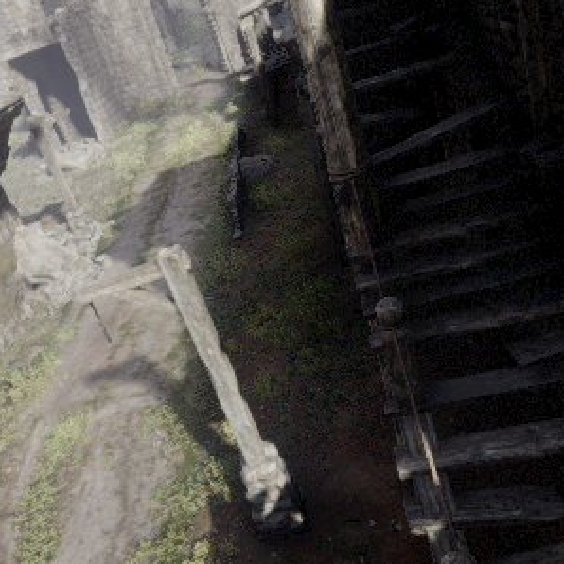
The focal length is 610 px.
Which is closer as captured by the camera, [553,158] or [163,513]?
[553,158]

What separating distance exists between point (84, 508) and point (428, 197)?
8.25 metres

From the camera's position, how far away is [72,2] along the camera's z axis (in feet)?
108

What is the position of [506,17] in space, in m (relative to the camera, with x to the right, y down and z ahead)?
(2.48, -2.95, 6.61)

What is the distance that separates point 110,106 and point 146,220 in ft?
49.8

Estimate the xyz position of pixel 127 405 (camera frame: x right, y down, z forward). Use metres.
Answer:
(-3.35, 2.60, 13.17)

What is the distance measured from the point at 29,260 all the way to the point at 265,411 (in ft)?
36.8

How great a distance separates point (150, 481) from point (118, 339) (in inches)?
207

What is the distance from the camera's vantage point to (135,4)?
33523 mm

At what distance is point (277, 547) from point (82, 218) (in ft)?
49.9

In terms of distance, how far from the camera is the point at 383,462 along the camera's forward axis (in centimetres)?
1012

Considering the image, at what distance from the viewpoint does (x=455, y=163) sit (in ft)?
23.7

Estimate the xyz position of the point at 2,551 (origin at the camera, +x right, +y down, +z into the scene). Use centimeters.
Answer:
(-488, 463, 1077)

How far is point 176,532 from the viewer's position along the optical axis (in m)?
10.1

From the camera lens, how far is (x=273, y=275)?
1598cm

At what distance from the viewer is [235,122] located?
2809cm

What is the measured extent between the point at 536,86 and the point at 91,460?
405 inches

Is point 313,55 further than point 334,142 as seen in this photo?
No

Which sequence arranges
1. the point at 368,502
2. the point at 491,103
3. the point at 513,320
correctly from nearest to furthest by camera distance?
the point at 513,320 → the point at 491,103 → the point at 368,502

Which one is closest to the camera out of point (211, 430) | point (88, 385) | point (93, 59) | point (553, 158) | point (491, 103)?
point (553, 158)

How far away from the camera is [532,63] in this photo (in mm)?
5945

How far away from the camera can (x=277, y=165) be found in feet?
73.1

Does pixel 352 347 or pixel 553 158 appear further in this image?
pixel 352 347
